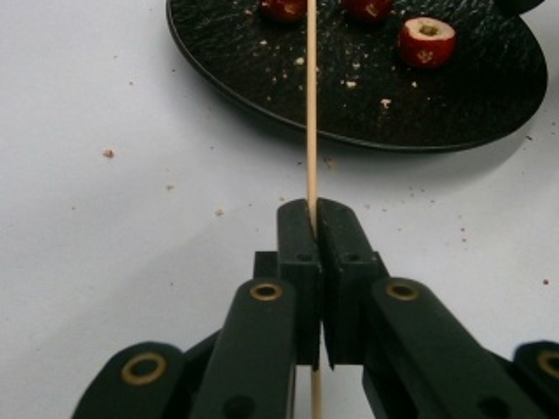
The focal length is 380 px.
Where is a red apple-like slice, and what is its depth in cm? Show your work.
Location: (425, 44)
Edges: (397, 42), (455, 42)
Size in the image = 455 - 397 = 58 px
True size ≈ 2.9 cm
Depth = focal length · true size / size in the image = 380 · 2.9 / 58 = 19.0 cm
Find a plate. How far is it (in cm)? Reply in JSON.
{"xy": [393, 109], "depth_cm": 18.3}
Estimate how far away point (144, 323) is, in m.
0.126
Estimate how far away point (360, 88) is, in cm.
19.3
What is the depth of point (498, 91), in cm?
19.4
